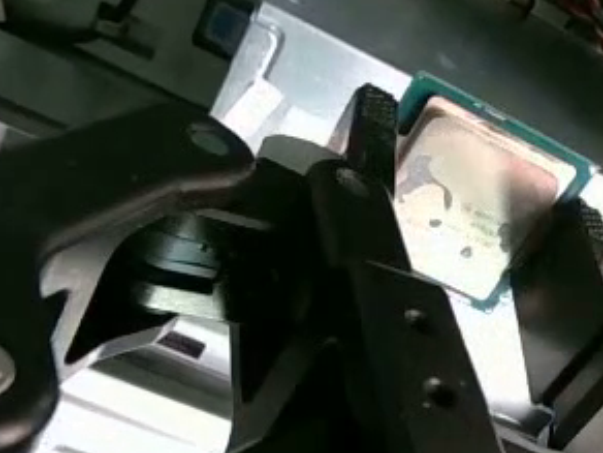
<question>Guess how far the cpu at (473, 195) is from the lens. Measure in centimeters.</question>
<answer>14.4 cm.</answer>
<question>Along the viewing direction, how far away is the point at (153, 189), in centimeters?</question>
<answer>9.8 cm.</answer>
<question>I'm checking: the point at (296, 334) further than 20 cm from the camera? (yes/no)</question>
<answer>No.</answer>
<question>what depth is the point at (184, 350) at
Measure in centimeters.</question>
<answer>21.5 cm.</answer>
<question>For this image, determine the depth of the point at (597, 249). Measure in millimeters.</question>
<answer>134 mm.</answer>
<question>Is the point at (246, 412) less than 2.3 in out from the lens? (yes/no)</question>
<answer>No.</answer>
